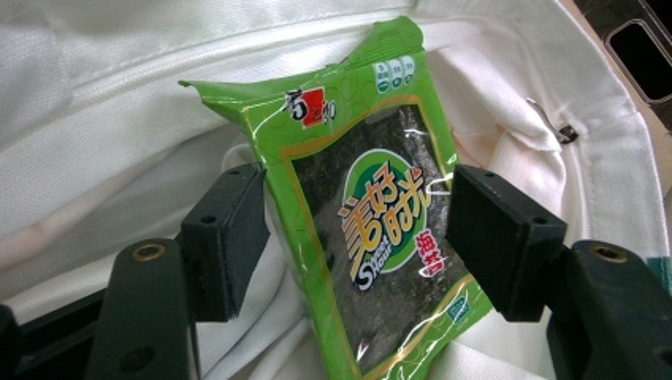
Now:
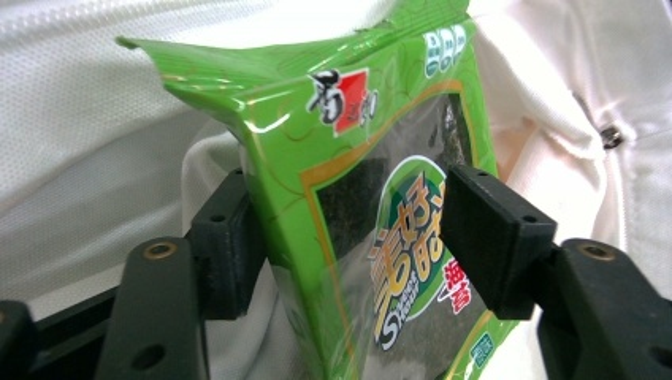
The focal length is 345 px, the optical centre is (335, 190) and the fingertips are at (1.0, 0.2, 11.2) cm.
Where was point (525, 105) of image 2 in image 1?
[490, 113]
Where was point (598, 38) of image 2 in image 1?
[541, 56]
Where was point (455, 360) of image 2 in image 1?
[432, 314]
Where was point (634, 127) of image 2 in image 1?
[584, 123]
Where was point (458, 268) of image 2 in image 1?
[430, 240]
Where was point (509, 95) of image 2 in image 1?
[479, 107]
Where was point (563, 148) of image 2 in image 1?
[524, 143]
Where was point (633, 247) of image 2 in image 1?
[593, 223]
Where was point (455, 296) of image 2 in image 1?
[428, 262]
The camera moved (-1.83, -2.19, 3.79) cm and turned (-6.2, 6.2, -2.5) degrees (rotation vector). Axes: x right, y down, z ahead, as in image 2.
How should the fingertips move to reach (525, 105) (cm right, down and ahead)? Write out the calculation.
In image 1: (490, 113)
Lens distortion: small
Corrected for the turn = (490, 113) rotated by (6.2, -6.2, 2.5) degrees = (455, 83)
Parallax in x = 455 − 525 = -70 px
Pixels from centre = 455 − 335 = 120 px
Depth = (focal length × move right − pixels from centre × move ahead) / parallax = (345 × (-1.83) − 120 × 3.79) / (-70) = (-631.35 − 454.8) / (-70) = -1086.15 / (-70) = 15.5 cm
Right of the camera = (x − centre x) × depth / focal length = (525 − 335) × 15.5 / 345 = 8.5 cm
Down from the camera = (y − centre y) × depth / focal length = (105 − 190) × 15.5 / 345 = -3.8 cm
Offset = (right, down, depth) − fingertips = (8.5, -3.8, 15.5) − (1.0, 0.2, 11.2) = (7.5, -4.0, 4.3) cm
Between the fingers? no
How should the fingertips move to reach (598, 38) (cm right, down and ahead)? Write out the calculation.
In image 1: (541, 56)
Lens distortion: small
Corrected for the turn = (541, 56) rotated by (6.2, -6.2, 2.5) degrees = (508, 29)
Parallax in x = 508 − 598 = -90 px
Pixels from centre = 508 − 335 = 173 px
Depth = (focal length × move right − pixels from centre × move ahead) / parallax = (345 × (-1.83) − 173 × 3.79) / (-90) = (-631.35 − 655.67) / (-90) = -1287.02 / (-90) = 14.3 cm
Right of the camera = (x − centre x) × depth / focal length = (598 − 335) × 14.3 / 345 = 10.9 cm
Down from the camera = (y − centre y) × depth / focal length = (38 − 190) × 14.3 / 345 = -6.3 cm
Offset = (right, down, depth) − fingertips = (10.9, -6.3, 14.3) − (1.0, 0.2, 11.2) = (9.9, -6.5, 3.1) cm
Between the fingers? no
